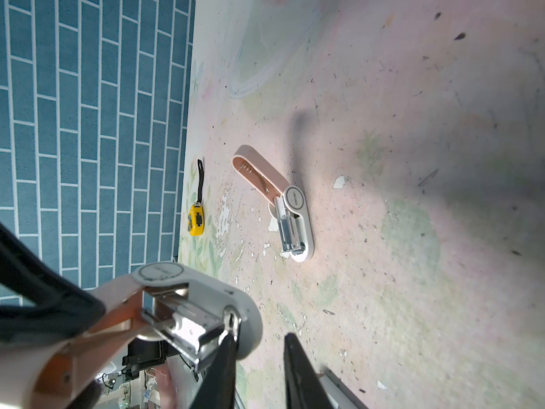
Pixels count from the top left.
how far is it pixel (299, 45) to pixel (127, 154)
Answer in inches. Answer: 22.7 in
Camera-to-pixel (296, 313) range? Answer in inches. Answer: 9.1 in
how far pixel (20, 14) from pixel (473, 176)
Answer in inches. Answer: 31.9 in
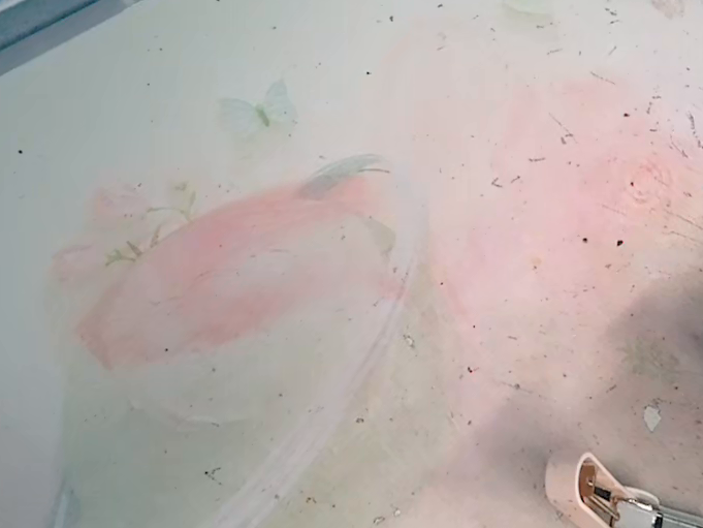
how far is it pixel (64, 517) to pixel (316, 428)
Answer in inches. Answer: 4.5 in
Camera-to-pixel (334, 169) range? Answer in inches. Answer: 17.2 in
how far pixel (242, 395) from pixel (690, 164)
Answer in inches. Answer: 11.4 in
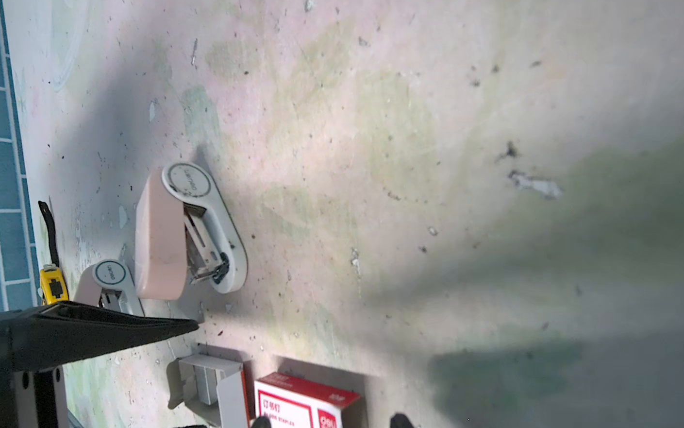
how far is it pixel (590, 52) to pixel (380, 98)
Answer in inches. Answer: 2.1 in
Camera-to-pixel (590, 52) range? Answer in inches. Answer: 3.1 in
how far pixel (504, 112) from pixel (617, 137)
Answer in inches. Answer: 0.9 in
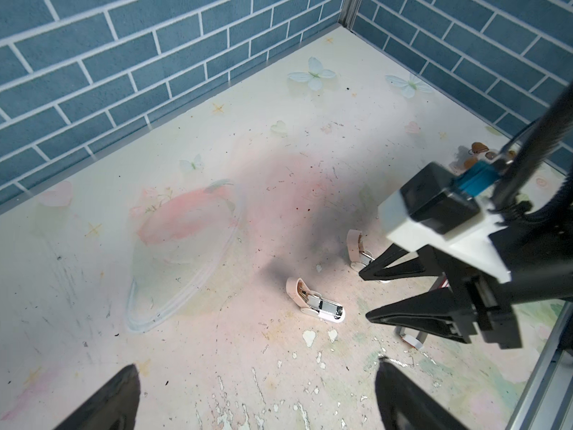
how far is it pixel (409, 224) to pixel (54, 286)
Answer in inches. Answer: 17.7 in
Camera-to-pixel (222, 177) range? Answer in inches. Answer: 17.4 in
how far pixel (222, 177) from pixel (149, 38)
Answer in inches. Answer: 9.5 in
